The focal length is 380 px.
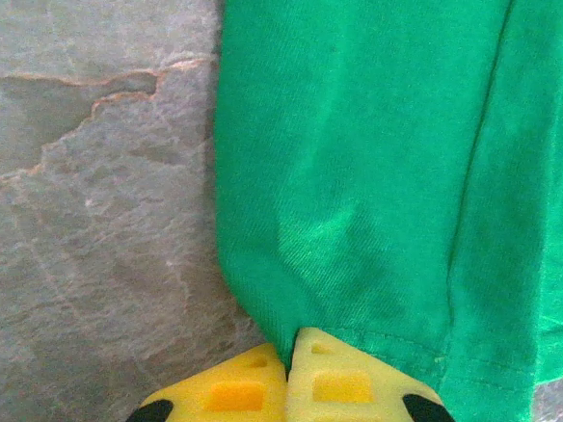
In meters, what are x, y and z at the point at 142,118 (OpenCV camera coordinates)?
(-0.028, -0.018, 0.075)

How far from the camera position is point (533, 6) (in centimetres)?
10.6

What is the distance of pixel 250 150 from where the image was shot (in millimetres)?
83

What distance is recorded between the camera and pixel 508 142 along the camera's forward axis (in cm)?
11.1

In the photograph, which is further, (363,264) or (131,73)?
(363,264)

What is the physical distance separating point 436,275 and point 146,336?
8.2 centimetres

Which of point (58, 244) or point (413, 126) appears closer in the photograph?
point (58, 244)

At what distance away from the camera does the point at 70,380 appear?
0.261ft

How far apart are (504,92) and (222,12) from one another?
0.276ft

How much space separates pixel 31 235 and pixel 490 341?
0.13m

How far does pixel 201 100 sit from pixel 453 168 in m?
0.07

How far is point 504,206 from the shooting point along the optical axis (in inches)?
4.43

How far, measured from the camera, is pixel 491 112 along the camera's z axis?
110 mm

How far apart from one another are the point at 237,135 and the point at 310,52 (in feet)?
0.08

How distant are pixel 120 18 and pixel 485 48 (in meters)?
0.10

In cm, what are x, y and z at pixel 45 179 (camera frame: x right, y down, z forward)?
(-4.4, -0.6, 7.1)

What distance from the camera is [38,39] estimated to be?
6.6 cm

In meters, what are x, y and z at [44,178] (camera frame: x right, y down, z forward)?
(-0.044, -0.006, 0.071)

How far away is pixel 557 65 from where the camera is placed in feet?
0.36

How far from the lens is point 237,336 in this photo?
9.2cm

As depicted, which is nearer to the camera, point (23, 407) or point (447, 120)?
point (23, 407)
